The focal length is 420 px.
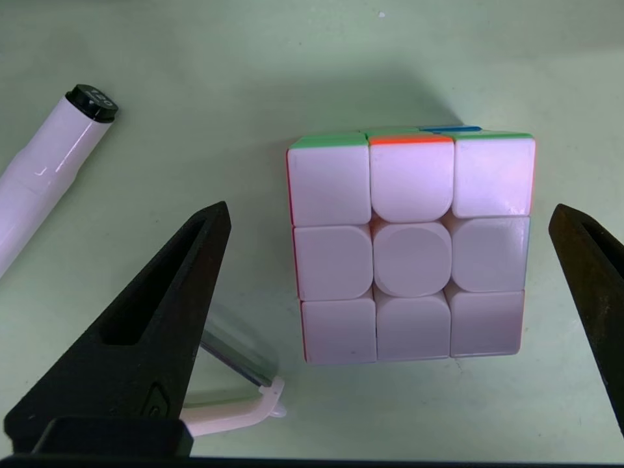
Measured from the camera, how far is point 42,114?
153mm

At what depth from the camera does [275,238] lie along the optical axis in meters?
0.159

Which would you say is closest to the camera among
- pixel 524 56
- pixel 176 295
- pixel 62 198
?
pixel 176 295

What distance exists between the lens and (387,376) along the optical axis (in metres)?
0.171

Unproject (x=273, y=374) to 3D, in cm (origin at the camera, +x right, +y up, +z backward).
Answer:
(-1.5, -5.7, -17.4)

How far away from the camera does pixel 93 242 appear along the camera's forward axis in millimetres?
164

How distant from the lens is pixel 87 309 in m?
0.172

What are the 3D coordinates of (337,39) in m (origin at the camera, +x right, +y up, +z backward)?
(0.008, 0.064, -0.139)

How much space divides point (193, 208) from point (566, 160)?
0.136 m

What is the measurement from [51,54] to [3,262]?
7.3cm

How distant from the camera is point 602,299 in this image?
0.283 feet

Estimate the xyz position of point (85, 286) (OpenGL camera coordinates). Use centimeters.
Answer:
(-8.6, -2.0, -16.9)

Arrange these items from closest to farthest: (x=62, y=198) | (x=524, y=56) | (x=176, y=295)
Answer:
(x=176, y=295)
(x=524, y=56)
(x=62, y=198)

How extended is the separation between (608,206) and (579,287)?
0.070m

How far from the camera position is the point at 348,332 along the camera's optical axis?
10.8cm

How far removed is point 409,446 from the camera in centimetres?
18.0

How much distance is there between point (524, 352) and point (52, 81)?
0.201 meters

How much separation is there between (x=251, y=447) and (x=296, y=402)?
3.1cm

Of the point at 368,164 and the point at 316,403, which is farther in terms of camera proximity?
the point at 316,403

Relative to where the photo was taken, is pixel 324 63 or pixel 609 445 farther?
pixel 609 445

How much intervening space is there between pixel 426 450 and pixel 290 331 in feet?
0.268

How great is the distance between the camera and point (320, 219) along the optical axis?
10.1 centimetres
